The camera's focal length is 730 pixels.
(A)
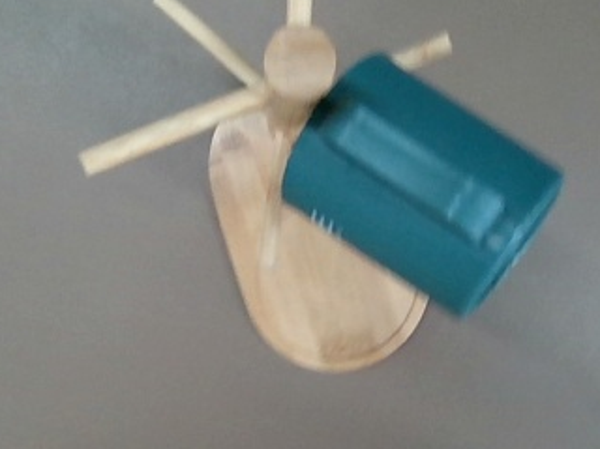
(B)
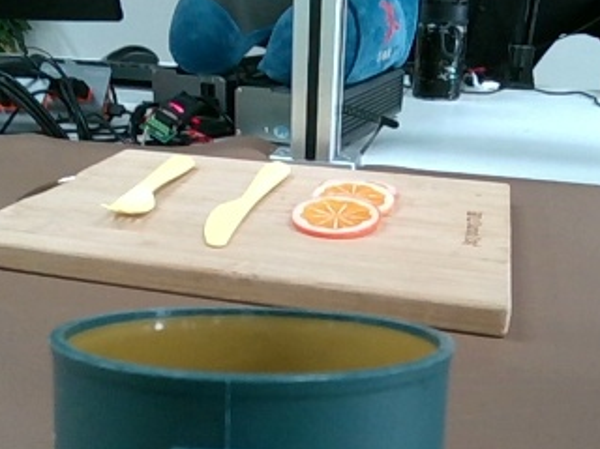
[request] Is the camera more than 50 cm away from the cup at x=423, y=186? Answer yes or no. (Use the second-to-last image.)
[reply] no
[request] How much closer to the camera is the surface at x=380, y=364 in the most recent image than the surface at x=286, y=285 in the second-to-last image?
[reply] 37.4 cm
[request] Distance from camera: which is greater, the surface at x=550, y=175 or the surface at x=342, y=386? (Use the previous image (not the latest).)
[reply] the surface at x=342, y=386
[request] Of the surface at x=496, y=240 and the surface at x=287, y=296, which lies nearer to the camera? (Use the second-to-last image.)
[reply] the surface at x=496, y=240
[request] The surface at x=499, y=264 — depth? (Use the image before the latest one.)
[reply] 28.2 cm
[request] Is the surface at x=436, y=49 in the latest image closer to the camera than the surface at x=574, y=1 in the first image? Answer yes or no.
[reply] no
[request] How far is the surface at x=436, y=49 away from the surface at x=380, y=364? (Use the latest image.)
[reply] 99.5 cm
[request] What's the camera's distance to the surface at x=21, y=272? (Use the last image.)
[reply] 42.9 cm
